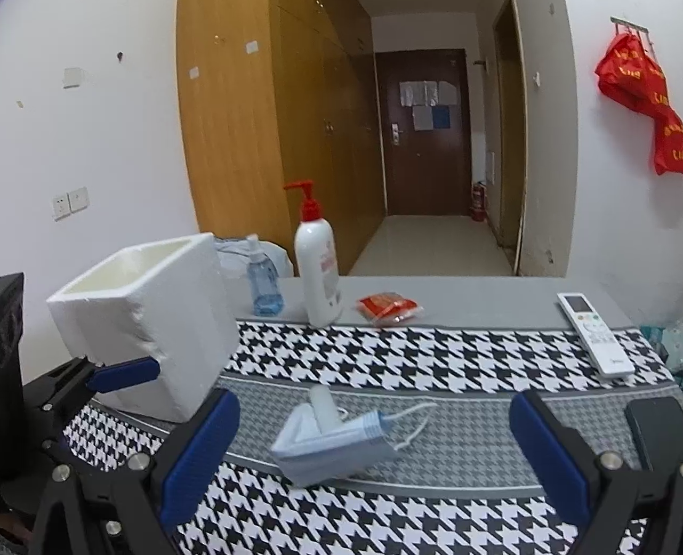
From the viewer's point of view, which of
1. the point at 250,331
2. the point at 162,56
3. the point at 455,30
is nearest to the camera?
the point at 250,331

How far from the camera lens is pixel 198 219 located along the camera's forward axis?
170.5 centimetres

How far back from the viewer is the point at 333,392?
13.26 inches

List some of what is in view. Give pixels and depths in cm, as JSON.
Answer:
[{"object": "lotion pump bottle", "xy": [316, 270], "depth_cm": 42.3}, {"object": "dark door", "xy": [423, 127], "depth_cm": 341.3}, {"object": "houndstooth cloth", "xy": [426, 521], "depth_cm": 18.6}, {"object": "remote control", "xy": [594, 335], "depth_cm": 31.3}]

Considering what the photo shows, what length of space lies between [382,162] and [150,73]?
9.657 ft

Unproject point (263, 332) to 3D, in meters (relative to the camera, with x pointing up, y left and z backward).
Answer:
(-0.080, 0.116, -0.467)

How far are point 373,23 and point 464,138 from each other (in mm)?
1810

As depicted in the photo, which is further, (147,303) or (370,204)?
(370,204)

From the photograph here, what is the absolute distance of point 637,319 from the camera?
3.574ft

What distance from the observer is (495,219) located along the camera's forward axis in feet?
9.462

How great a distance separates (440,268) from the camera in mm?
2419

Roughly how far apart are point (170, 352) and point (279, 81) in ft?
4.738

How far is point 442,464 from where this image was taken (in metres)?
0.232

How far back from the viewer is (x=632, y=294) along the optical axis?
3.483 ft

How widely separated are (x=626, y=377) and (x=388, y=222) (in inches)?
138.89

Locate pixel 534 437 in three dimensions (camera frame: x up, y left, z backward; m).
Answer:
(-0.049, -0.058, -0.079)

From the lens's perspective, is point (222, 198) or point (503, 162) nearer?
point (222, 198)

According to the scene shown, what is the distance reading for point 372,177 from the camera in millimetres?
3280
